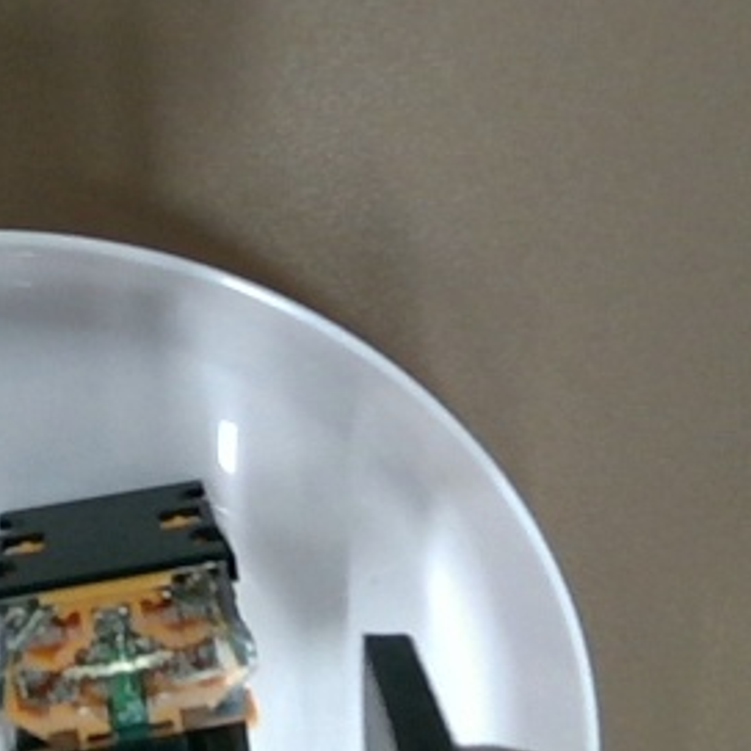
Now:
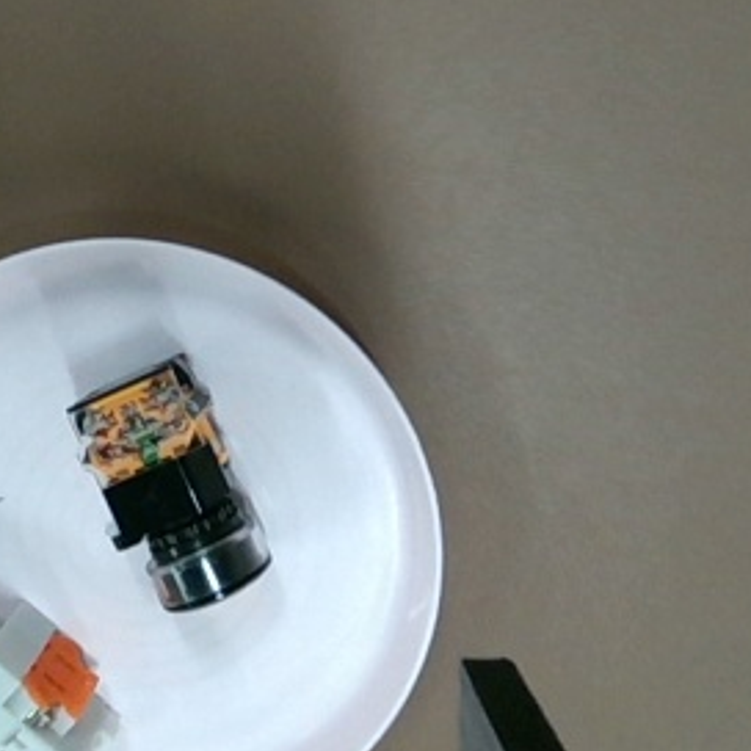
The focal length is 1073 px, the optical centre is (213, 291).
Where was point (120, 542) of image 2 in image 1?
out of view
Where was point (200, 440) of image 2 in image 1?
[235, 702]
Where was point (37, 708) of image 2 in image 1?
out of view
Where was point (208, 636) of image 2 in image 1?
out of view
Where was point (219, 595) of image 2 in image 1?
out of view
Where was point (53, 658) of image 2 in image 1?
out of view
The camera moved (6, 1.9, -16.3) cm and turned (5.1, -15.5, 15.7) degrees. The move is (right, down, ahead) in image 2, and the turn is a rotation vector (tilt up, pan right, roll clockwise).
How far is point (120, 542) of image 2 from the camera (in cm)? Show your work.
Match in image 1: out of view, so can't triangulate
Estimated depth ≈ 29.7 cm
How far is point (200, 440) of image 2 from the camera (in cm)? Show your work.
Match in image 1: (235, 702)
Lens distortion: small
With the camera's turn undone = (235, 702) rotated by (-5.1, 15.5, -15.7) degrees = (677, 778)
Parallax in x = 677 - 200 = 477 px
Pixels from centre = 677 - 213 = 464 px
Depth = (focal length · move right - pixels from centre · move ahead) / parallax = (1073 · 6 - 464 · (-16.3)) / 477 = (6438 - (-7563.2)) / 477 = 14001.2 / 477 = 29.4 cm
